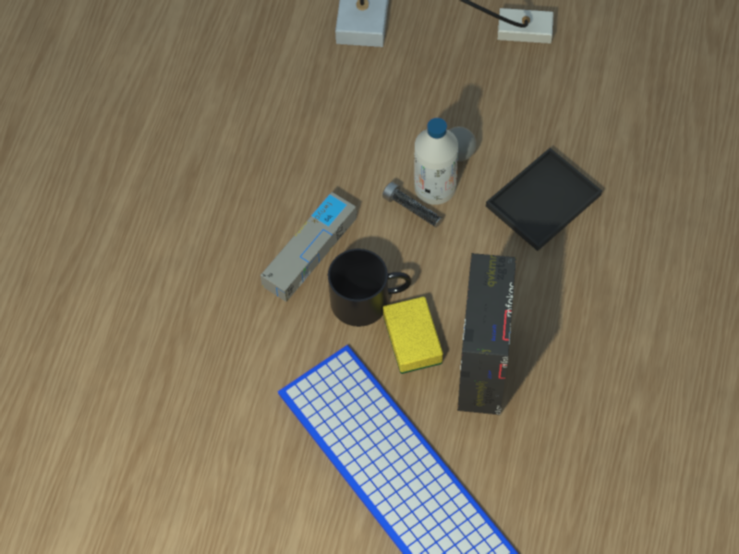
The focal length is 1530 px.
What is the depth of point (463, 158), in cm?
246.7
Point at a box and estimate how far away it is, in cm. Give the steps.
Position in the image: (308, 246)
Endpoints: (271, 291), (346, 201)
Apparent size = sqrt((346 - 271)**2 + (291 - 201)**2) = 117 px
Real size ~ 19.1 cm
Depth = focal length * real size / apparent size = 1530 * 19.1 / 117 = 249.8 cm
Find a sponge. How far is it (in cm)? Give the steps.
Position in the image: (413, 335)
Endpoints: (403, 301), (422, 367)
Apparent size = sqrt((422 - 403)**2 + (367 - 301)**2) = 69 px
Real size ~ 10.8 cm
Depth = focal length * real size / apparent size = 1530 * 10.8 / 69 = 239.5 cm
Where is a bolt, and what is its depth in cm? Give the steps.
Position in the image: (410, 204)
Endpoints: (385, 188), (441, 221)
Apparent size = sqrt((441 - 385)**2 + (221 - 188)**2) = 65 px
Real size ~ 10.5 cm
Depth = focal length * real size / apparent size = 1530 * 10.5 / 65 = 247.2 cm
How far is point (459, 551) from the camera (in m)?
2.170
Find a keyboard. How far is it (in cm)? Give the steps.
Position in the image: (389, 461)
Endpoints: (362, 501), (430, 446)
Apparent size = sqrt((430 - 362)**2 + (501 - 446)**2) = 87 px
Real size ~ 13.1 cm
Depth = focal length * real size / apparent size = 1530 * 13.1 / 87 = 230.4 cm
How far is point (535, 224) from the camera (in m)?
2.435
